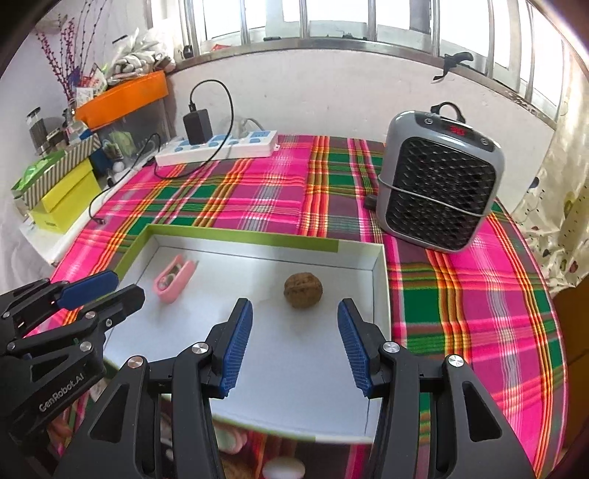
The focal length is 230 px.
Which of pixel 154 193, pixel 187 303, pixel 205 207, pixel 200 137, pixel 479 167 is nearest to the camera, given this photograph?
pixel 479 167

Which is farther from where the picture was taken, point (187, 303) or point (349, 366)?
point (187, 303)

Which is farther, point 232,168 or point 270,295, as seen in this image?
point 232,168

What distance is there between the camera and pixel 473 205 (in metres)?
0.150

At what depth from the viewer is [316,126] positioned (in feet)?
1.504

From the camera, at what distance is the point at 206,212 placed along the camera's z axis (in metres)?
0.271

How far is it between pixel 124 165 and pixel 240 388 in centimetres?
57.0

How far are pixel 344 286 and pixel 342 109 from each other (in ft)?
1.328

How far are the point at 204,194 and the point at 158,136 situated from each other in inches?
14.14

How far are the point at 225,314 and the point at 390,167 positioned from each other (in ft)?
0.623

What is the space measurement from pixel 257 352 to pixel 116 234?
0.272 metres

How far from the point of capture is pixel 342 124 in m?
0.441

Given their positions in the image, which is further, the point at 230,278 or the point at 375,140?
the point at 375,140

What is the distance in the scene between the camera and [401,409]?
0.046 m

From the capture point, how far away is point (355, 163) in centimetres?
34.7

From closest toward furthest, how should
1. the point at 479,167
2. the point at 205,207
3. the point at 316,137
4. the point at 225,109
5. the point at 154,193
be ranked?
1. the point at 479,167
2. the point at 205,207
3. the point at 154,193
4. the point at 316,137
5. the point at 225,109

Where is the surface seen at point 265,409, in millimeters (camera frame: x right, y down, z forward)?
(-18, 111, 126)

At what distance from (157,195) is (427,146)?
1.213 ft

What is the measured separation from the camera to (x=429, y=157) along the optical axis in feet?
0.488

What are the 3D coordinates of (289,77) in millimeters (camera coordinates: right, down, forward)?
(-6, -364, 388)

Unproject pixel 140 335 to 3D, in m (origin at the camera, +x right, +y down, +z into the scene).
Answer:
(-0.139, 0.080, 0.161)

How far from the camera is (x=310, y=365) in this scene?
0.147 metres

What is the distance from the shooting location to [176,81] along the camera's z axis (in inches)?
16.65
